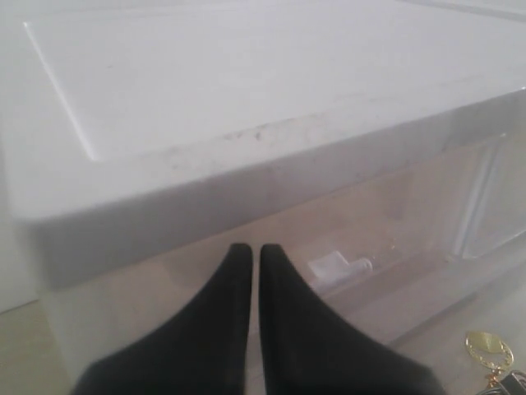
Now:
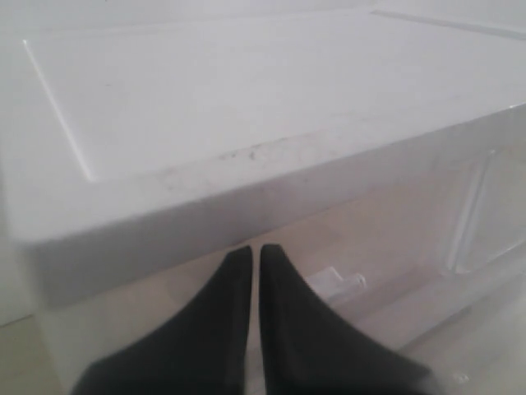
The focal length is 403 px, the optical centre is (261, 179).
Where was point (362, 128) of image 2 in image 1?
[370, 108]
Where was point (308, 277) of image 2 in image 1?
[314, 261]
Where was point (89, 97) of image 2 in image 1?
[91, 78]
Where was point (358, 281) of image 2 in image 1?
[365, 265]
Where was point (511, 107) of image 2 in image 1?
[524, 88]
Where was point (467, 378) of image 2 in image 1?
[470, 364]
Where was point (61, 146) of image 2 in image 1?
[62, 126]
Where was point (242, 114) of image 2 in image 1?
[246, 96]
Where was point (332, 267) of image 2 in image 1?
[338, 251]
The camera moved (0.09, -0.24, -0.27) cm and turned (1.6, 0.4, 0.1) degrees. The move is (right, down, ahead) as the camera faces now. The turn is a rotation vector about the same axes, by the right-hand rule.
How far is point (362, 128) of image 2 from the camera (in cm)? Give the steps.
Match in image 1: (370, 108)
Lens distortion: small
Without the rotation = (370, 108) rotated by (-1.6, -0.4, -0.1) degrees = (366, 119)
Parallax in y = 119 − 128 = -9 px, too small to triangulate
Estimated depth ≈ 13.2 cm
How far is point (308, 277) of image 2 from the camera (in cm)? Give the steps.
Match in image 1: (314, 261)
Lens distortion: small
Without the rotation = (314, 261) rotated by (-1.6, -0.4, -0.1) degrees = (312, 273)
Parallax in x = 312 − 308 = 4 px, too small to triangulate
Estimated depth ≈ 14.1 cm
